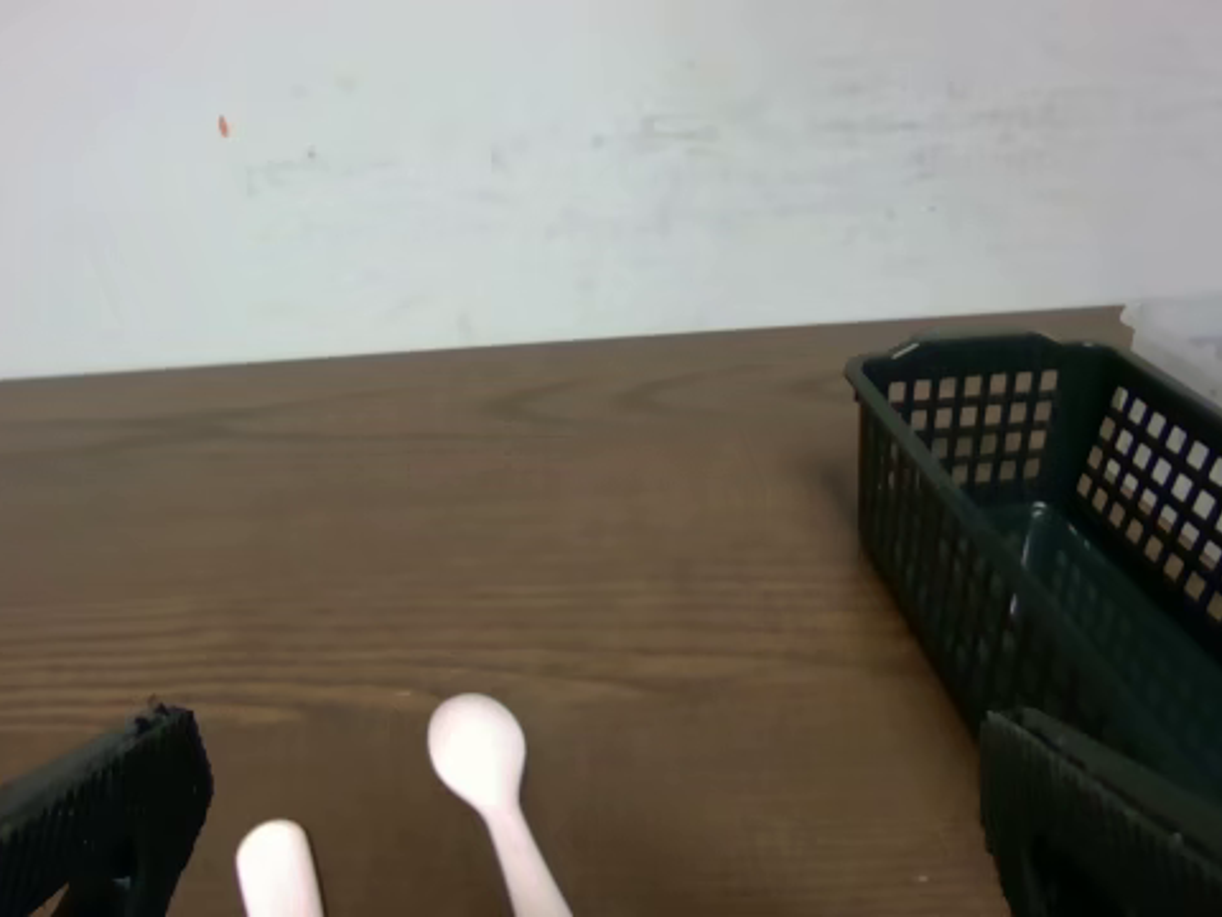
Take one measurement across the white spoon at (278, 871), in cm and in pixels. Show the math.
Actual size ≈ 2.2 cm
Edge pixels: (241, 879), (310, 865)
Apparent size = √((310 − 241)² + (879 − 865)²) = 70 px
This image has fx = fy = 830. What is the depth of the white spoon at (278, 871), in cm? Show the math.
Distance from the camera = focal length × actual size / apparent size = 830 × 2.2 / 70 = 26.1 cm
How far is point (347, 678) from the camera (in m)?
0.34
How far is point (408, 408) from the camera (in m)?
0.55
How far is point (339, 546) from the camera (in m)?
0.42
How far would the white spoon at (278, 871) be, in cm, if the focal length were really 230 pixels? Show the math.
Distance from the camera = focal length × actual size / apparent size = 230 × 2.2 / 70 = 7.2 cm
